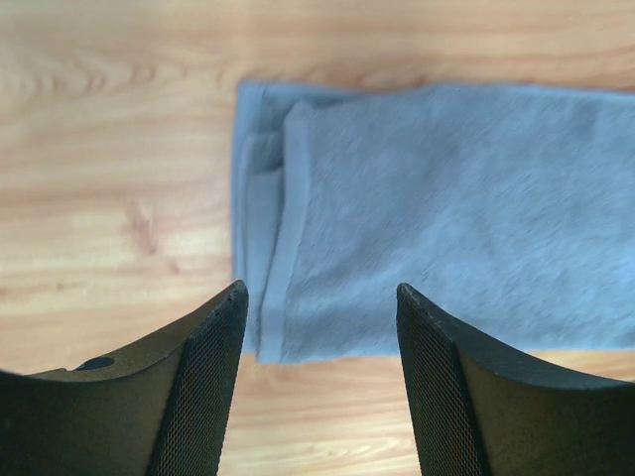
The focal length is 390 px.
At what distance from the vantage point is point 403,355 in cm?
13.2

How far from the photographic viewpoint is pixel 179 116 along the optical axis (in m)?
0.237

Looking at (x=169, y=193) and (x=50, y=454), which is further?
(x=169, y=193)

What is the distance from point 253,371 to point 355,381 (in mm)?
81

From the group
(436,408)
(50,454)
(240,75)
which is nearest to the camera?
(50,454)

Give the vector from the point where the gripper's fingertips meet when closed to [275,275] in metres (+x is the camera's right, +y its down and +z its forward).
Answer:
(-0.032, 0.003, 0.111)

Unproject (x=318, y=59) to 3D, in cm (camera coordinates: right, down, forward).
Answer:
(-0.3, -11.2, 23.8)

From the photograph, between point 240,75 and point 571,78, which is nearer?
point 240,75

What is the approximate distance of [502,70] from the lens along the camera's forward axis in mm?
253

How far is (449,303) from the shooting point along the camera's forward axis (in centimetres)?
27.5

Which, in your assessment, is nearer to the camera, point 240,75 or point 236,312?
point 236,312

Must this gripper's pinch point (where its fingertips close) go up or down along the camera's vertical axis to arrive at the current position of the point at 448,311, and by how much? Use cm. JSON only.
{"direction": "down", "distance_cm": 3.0}

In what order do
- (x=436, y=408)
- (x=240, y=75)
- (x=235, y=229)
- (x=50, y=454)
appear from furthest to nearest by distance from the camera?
(x=235, y=229) > (x=240, y=75) > (x=436, y=408) > (x=50, y=454)

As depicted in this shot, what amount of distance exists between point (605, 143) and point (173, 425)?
0.311m

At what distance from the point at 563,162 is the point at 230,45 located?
23.0 centimetres

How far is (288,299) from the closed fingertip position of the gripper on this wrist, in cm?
11.6

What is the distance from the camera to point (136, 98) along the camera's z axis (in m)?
0.231

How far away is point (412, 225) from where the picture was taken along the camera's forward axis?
0.257m

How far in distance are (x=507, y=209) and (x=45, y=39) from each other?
302 mm

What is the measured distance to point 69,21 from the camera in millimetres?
216

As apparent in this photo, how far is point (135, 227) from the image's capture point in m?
0.253

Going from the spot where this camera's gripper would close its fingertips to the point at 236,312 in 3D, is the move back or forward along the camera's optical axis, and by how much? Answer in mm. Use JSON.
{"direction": "back", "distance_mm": 20}

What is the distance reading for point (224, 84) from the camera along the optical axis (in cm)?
23.5

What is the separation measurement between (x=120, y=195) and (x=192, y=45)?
0.104 m

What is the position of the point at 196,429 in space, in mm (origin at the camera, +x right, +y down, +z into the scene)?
(-30, 44, 90)

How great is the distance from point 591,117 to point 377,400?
0.859ft

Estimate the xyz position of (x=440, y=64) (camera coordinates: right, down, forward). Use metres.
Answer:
(0.075, -0.113, 0.248)
